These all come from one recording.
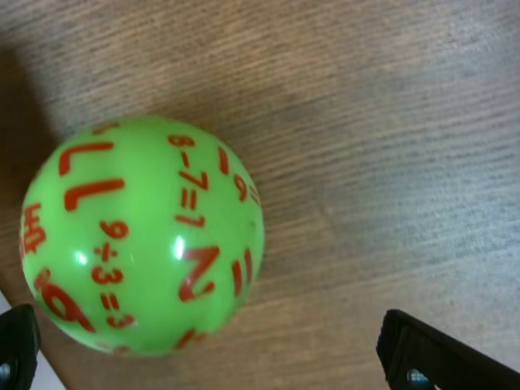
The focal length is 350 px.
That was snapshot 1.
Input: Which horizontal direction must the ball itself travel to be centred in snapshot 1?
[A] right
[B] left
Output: [A] right
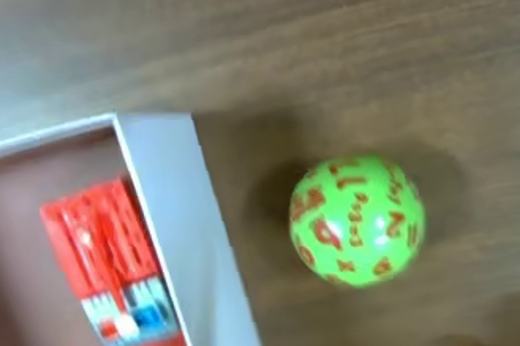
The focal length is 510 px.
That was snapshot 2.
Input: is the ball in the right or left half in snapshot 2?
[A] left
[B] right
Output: [B] right
